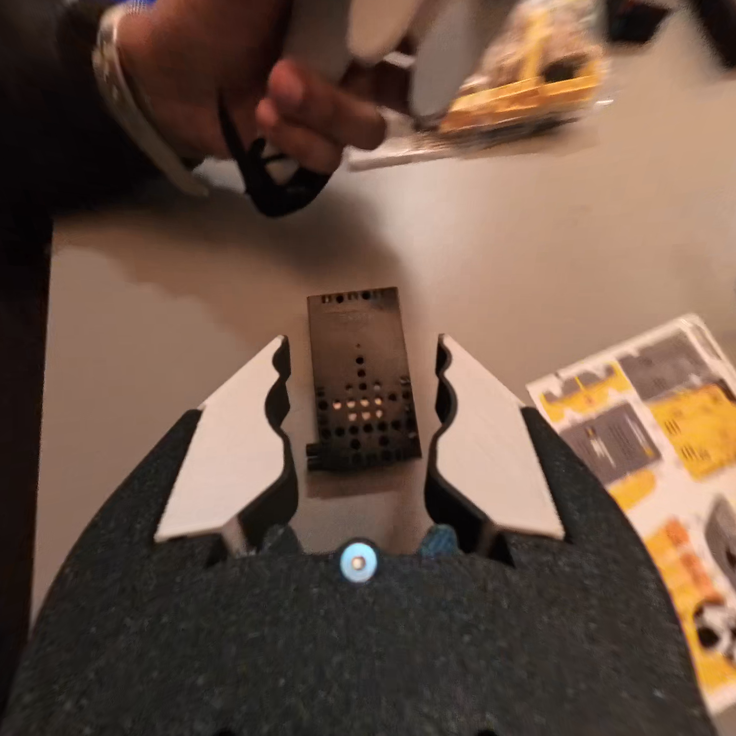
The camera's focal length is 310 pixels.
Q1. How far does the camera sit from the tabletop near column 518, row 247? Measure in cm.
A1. 22.3cm

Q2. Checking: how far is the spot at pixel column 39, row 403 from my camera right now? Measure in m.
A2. 0.209m

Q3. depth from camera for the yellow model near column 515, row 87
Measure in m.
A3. 0.215m

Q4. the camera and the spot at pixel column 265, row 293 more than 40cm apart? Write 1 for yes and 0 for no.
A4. 0

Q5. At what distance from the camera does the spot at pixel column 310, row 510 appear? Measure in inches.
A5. 7.5in

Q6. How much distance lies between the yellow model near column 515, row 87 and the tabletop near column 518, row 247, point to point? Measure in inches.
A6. 4.3in

